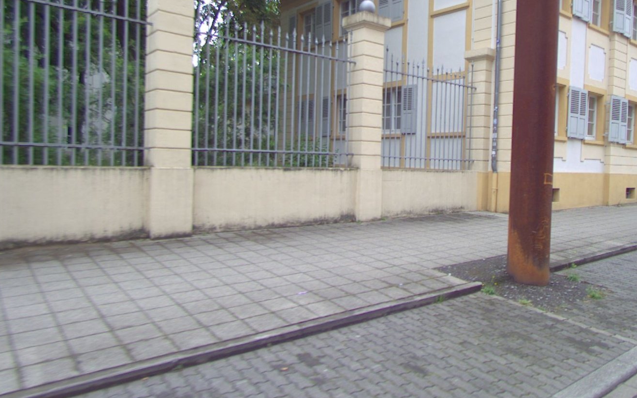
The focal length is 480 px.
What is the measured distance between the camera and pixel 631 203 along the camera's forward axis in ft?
46.2

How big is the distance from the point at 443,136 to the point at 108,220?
28.1 ft

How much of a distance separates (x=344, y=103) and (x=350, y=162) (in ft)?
3.65

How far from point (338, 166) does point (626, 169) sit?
35.2 feet

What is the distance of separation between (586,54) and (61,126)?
41.6 feet

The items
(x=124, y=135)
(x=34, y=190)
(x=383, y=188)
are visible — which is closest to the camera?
(x=34, y=190)

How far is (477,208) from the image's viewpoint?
36.8ft

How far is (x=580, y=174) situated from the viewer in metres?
12.7

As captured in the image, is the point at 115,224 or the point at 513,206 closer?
the point at 513,206

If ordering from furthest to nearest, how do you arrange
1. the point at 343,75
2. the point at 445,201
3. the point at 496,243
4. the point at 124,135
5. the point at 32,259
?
the point at 445,201 > the point at 343,75 > the point at 124,135 > the point at 496,243 > the point at 32,259

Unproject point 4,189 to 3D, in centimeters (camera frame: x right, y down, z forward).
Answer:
(-367, -13, 601)

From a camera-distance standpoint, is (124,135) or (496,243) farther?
(124,135)

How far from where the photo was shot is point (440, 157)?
10.6 metres

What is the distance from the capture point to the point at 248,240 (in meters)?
7.02

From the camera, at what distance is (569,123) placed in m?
12.2

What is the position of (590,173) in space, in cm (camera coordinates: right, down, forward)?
(774, -68, 1302)

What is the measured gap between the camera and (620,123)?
44.5 feet

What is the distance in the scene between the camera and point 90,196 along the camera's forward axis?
655 centimetres

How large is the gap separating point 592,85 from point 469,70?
436 cm

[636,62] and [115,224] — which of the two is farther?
[636,62]

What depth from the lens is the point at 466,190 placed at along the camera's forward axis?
1104 cm

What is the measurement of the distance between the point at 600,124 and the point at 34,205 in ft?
46.5

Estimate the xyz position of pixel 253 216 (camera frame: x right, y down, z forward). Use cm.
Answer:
(-103, 26, 795)
